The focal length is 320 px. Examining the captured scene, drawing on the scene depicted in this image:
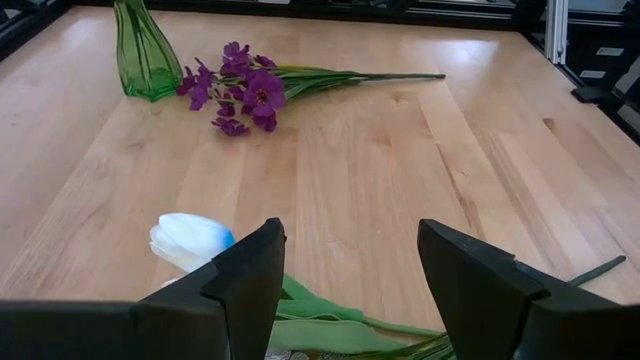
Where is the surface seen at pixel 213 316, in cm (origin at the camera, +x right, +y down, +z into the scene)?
(-1.8, 2.3, 5.5)

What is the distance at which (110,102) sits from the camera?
13.47 inches

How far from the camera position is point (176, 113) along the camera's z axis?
13.27 inches

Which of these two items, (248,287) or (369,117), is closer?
(248,287)

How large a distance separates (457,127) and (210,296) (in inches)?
13.76

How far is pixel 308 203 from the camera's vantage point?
269 mm

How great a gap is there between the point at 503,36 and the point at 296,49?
1.162 feet

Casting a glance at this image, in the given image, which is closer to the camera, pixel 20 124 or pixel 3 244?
pixel 3 244

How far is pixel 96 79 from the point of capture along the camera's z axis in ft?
1.211

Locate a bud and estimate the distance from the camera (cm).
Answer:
[191,240], 18.0 cm

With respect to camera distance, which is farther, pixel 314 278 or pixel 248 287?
pixel 314 278

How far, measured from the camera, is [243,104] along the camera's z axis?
34.4cm

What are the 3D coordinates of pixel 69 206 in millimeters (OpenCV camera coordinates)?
(-197, 18, 249)

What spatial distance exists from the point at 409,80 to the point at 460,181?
0.176m

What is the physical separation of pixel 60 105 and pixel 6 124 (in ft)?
0.153

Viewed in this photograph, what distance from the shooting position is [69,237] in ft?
0.759

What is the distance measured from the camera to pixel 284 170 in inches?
11.53

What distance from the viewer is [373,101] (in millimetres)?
377
